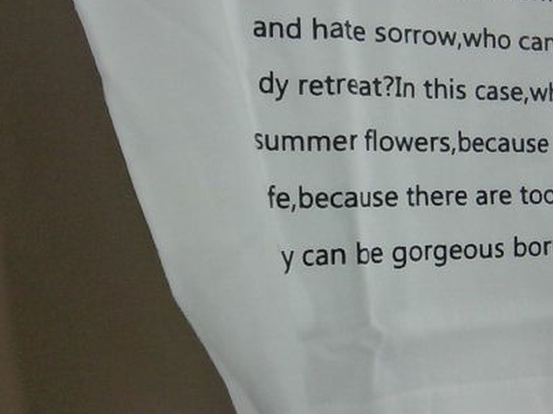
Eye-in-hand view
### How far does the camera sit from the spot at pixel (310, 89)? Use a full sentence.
Judging by eye, the spot at pixel (310, 89) is 24.4 cm from the camera.

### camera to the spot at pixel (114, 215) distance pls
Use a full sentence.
The distance from the camera to the spot at pixel (114, 215) comes out to 23.3 cm.

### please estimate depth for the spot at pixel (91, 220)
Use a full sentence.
The spot at pixel (91, 220) sits 23.0 cm from the camera.

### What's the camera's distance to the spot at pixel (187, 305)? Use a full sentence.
From the viewpoint of this photo, the spot at pixel (187, 305) is 18.6 cm away.

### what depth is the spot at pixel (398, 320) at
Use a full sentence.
The spot at pixel (398, 320) appears at a camera distance of 25.4 cm.

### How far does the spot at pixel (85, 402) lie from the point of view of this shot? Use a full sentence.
Looking through the camera, the spot at pixel (85, 402) is about 23.0 cm away.

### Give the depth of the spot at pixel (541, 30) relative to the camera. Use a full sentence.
The estimated depth of the spot at pixel (541, 30) from the camera is 26.8 cm.

